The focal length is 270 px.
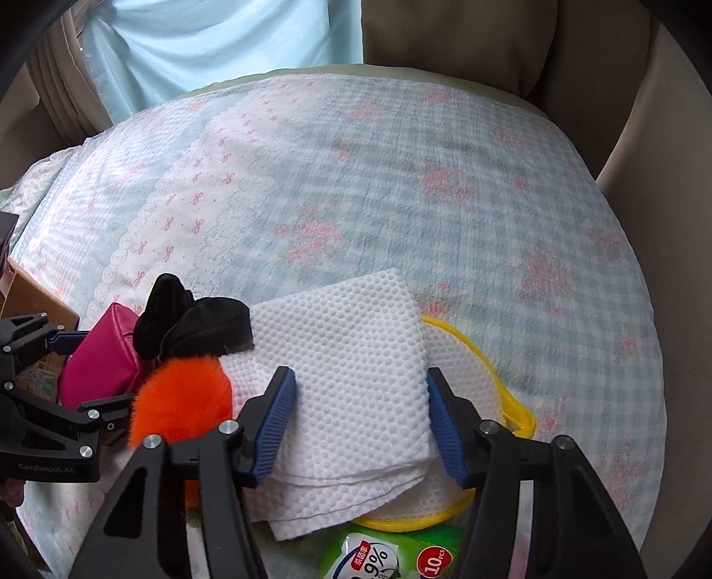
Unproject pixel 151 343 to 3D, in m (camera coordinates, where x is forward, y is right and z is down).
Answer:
(0.121, -0.116, 0.022)

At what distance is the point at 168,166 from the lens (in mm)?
262

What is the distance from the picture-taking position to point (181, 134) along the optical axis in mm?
304

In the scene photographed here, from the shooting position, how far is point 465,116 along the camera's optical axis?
0.856 ft

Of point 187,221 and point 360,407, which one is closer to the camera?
point 360,407

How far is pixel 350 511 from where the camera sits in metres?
0.082

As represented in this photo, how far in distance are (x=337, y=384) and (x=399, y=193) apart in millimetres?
156

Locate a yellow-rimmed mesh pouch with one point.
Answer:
(480,379)

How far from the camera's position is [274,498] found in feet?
0.266

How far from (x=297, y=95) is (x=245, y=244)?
0.285 metres

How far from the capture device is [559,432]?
0.116 m

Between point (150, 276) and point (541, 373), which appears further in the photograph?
point (150, 276)

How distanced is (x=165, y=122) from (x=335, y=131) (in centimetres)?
41.1

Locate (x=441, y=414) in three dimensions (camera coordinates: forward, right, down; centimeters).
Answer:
(8.6, 2.9, 3.8)

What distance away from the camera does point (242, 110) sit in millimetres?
306

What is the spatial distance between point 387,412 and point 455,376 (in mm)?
43

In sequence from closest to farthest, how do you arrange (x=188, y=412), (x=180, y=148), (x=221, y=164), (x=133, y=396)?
(x=188, y=412) < (x=133, y=396) < (x=221, y=164) < (x=180, y=148)

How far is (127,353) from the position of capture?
4.75 inches

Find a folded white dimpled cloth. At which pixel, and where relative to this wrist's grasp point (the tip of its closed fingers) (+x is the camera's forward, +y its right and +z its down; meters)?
(347, 379), offset (-0.020, -0.005, -0.006)
